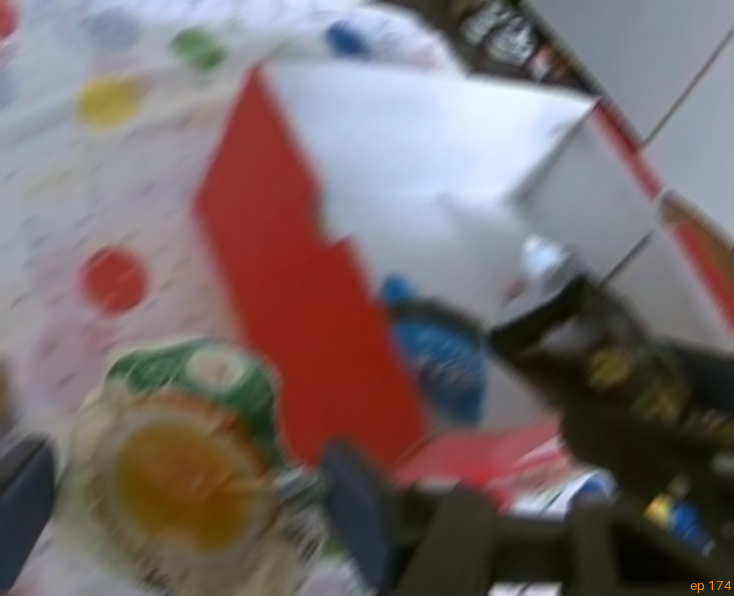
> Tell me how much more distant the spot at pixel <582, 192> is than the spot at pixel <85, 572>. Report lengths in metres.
~0.244 meters.
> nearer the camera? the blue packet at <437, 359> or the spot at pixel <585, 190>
The blue packet at <437, 359>.
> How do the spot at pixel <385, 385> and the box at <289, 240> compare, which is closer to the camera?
The spot at pixel <385, 385>.
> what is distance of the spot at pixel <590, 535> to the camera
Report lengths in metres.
~0.089 meters.
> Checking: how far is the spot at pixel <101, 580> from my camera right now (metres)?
~0.270 meters.
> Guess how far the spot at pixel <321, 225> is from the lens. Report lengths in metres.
~0.310 meters.
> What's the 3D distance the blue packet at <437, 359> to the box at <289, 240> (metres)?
~0.103 meters.
